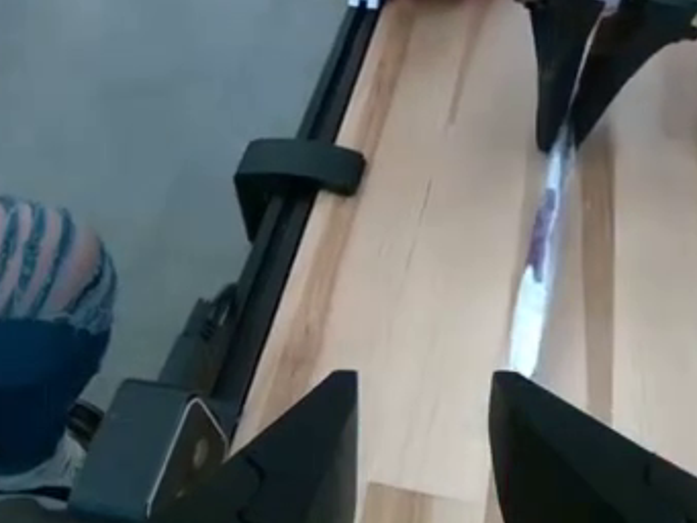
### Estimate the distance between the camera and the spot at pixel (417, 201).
Approximately 322 mm.

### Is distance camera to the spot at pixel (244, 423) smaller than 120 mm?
No.

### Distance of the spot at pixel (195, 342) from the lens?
Approximately 239 mm.

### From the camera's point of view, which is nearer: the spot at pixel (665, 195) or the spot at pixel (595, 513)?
The spot at pixel (595, 513).

